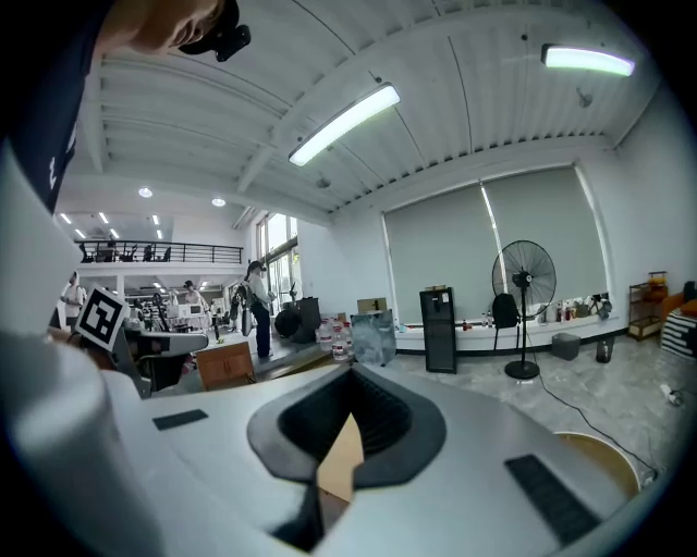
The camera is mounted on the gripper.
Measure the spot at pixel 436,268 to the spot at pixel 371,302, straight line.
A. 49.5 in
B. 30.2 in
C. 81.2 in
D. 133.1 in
A

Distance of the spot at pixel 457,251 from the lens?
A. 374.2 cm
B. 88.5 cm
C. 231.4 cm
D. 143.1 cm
C

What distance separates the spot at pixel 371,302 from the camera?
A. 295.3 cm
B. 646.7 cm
A

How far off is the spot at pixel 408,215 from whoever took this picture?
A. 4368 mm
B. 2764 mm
B

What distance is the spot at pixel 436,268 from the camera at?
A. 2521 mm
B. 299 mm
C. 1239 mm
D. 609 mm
A

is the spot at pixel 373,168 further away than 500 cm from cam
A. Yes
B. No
B

